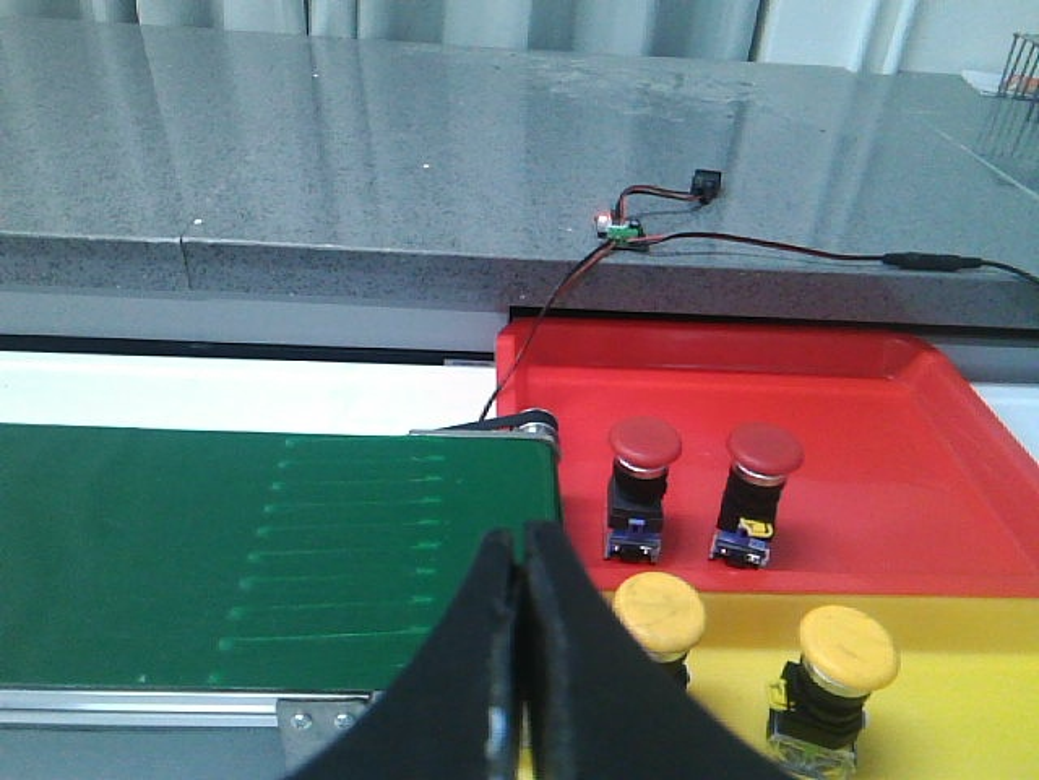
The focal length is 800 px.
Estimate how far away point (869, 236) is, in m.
0.610
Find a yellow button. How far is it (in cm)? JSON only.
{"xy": [846, 645], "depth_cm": 31.6}
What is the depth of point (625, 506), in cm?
42.3
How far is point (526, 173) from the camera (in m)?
0.677
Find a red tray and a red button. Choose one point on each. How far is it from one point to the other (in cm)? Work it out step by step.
Red tray: pixel (911, 496), depth ≈ 50.6 cm
Red button: pixel (643, 442), depth ≈ 41.0 cm
Gap in the image plane ≈ 18.8 cm
Depth gap = 50.6 - 41.0 = 9.6 cm
Total distance = √(gap in the image plane² + depth gap²) = √(18.8² + 9.6²) = 21.1 cm
